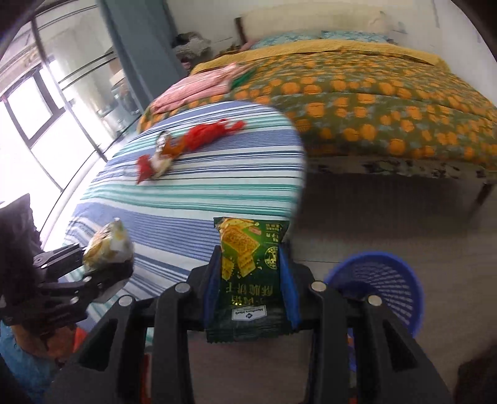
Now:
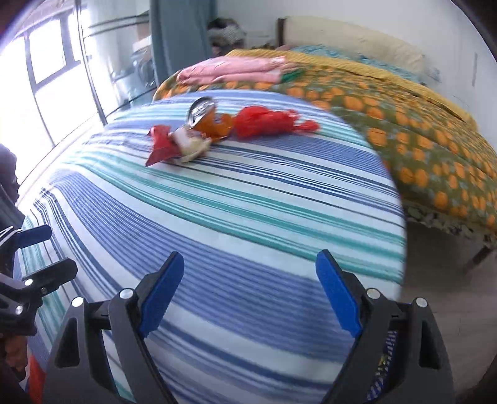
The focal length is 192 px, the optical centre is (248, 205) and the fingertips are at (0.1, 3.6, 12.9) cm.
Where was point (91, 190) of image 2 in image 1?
[108, 210]
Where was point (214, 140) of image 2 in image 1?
[174, 157]
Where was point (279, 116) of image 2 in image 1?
[212, 127]
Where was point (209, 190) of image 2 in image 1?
[172, 189]
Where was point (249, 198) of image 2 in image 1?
[193, 187]
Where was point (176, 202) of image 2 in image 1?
[156, 200]
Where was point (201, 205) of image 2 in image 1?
[168, 198]
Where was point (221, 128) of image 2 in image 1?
[176, 149]
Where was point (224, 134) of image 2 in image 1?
[179, 151]
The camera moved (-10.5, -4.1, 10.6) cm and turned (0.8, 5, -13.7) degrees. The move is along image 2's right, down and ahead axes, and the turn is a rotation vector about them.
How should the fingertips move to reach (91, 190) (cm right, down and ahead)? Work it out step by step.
Same point in image 1: (108, 210)
Lens distortion: too large to triangulate
Depth by eye ≈ 20.7 cm
Right of the camera ≈ -22.6 cm
Down from the camera ≈ -2.1 cm
Offset = (right, down, depth) - fingertips = (-22.6, -2.1, 20.7) - (0.1, 3.6, 12.9) = (-22.7, -5.7, 7.8) cm
Between the fingers? no
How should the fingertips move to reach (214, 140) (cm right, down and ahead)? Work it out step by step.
Same point in image 1: (174, 157)
Lens distortion: too large to triangulate
Depth by eye ≈ 24.4 cm
Right of the camera ≈ -4.6 cm
Down from the camera ≈ -8.8 cm
Offset = (right, down, depth) - fingertips = (-4.6, -8.8, 24.4) - (0.1, 3.6, 12.9) = (-4.7, -12.4, 11.5) cm
Between the fingers? no
